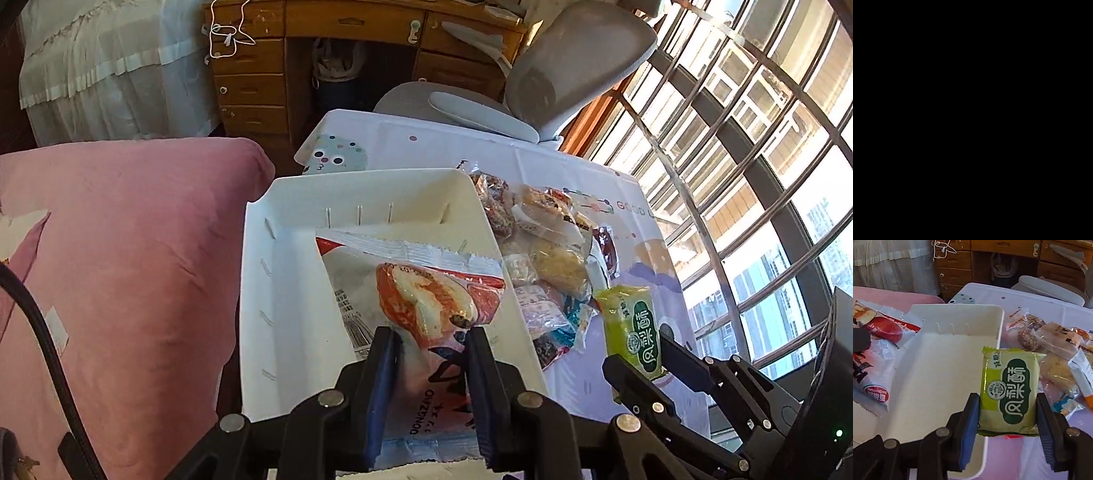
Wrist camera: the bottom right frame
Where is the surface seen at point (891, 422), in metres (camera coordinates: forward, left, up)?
(0.317, 0.167, -0.124)

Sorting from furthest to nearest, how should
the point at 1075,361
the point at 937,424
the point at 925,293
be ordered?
the point at 925,293 → the point at 937,424 → the point at 1075,361

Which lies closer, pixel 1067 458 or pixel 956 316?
pixel 1067 458

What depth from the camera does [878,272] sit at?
58.69 inches

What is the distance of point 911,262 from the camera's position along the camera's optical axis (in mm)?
1284

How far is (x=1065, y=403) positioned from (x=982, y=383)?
0.223 m

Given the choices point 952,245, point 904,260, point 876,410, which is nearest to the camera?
point 876,410

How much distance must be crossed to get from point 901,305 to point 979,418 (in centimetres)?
81.1

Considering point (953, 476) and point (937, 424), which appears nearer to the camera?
point (953, 476)

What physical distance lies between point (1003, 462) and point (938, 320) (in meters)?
0.331

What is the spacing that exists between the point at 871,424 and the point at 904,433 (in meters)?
0.083

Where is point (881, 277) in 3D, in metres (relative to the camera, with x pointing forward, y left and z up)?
(1.525, 0.979, 0.806)

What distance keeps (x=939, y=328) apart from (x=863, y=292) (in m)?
0.926

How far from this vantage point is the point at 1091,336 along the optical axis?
0.387 meters

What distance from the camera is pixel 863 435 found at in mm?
298

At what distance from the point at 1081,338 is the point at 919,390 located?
371 mm

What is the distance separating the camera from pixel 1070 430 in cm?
7.3

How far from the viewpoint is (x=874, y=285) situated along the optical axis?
1.635 meters

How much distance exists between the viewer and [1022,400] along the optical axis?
0.361 ft

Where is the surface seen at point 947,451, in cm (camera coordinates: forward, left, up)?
(7.7, 1.4, -4.3)

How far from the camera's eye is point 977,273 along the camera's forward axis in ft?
4.393

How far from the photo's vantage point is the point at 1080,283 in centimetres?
93.5

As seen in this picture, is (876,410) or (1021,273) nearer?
(876,410)
